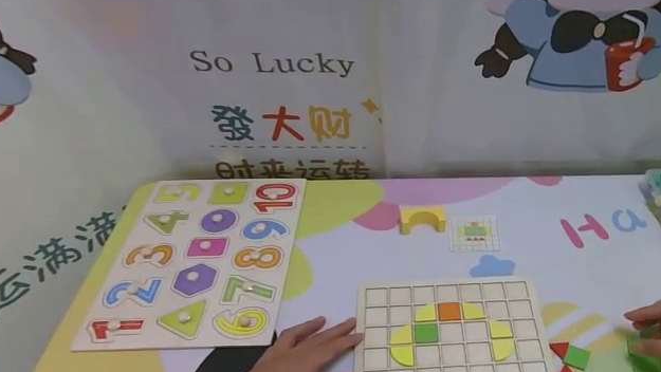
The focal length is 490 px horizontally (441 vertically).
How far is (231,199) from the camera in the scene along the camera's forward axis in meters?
0.76

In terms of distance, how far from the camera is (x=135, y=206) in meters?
0.79

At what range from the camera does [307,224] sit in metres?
0.71

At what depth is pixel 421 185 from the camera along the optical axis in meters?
0.76

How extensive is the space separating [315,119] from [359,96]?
0.08 meters

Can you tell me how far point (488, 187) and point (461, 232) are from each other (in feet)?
0.39

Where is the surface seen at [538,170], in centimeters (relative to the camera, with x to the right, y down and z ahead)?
(33.4, -3.1, 75.0)

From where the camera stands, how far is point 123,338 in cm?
61.0

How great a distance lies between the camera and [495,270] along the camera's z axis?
23.70 inches

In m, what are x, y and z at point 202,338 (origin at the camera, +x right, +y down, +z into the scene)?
(-0.143, 0.194, 0.596)

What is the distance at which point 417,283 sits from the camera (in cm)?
60.4

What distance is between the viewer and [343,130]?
765 millimetres

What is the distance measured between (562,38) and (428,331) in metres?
0.45

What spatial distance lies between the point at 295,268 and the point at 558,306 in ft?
1.11

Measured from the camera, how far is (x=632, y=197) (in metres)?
0.66

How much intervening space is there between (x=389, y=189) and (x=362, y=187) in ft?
0.14

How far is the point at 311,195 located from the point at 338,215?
0.198 feet

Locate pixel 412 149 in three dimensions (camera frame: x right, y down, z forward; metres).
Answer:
(0.125, -0.063, 0.748)
